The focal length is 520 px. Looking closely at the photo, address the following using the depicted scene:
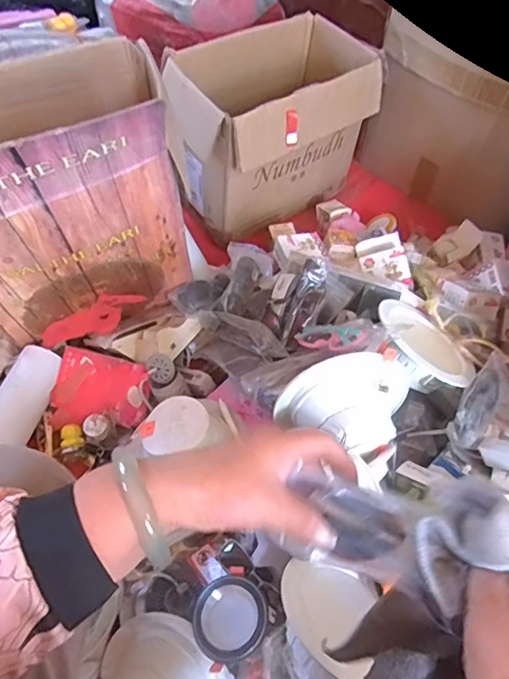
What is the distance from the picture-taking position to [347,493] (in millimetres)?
344

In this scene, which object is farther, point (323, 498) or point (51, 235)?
point (51, 235)

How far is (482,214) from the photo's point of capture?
3.708 feet

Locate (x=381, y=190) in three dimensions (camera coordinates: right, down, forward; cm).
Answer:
(30.5, -35.7, 125.6)

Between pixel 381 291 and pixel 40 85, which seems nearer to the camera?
pixel 40 85

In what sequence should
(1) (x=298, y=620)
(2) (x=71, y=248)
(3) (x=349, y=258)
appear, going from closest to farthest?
(1) (x=298, y=620) → (2) (x=71, y=248) → (3) (x=349, y=258)

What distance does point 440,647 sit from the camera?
1.179 ft

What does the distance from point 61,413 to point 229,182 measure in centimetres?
50.2

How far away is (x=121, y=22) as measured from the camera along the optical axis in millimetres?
1193

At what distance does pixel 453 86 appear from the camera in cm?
97.8

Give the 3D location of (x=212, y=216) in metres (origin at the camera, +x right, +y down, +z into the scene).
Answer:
(-0.086, -0.252, 1.074)

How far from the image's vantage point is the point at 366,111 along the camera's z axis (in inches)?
41.56

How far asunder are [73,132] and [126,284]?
0.321m

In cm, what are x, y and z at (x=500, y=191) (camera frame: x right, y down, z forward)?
(50.6, -30.4, 107.6)

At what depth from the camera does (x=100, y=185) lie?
60.0 centimetres

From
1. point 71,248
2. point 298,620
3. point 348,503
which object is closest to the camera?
point 348,503

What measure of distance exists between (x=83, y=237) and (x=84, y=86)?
26.0 centimetres

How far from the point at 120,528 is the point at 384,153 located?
44.31 inches

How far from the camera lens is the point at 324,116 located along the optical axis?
0.988m

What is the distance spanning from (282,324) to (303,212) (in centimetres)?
43.9

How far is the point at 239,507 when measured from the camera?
1.002 feet

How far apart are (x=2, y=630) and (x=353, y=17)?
1.588 meters

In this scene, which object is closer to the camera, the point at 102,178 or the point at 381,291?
the point at 102,178
